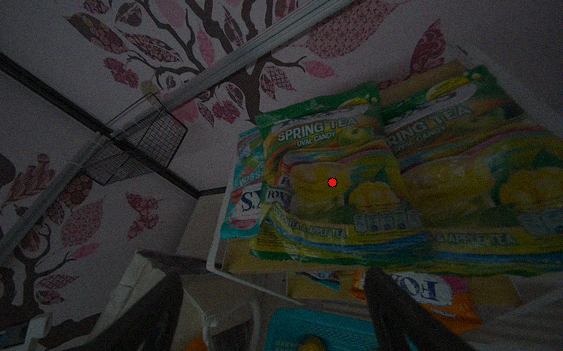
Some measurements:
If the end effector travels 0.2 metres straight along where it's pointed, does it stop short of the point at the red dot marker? no
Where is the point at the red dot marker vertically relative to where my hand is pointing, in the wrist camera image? up by 0.006 metres
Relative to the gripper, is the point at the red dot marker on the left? no
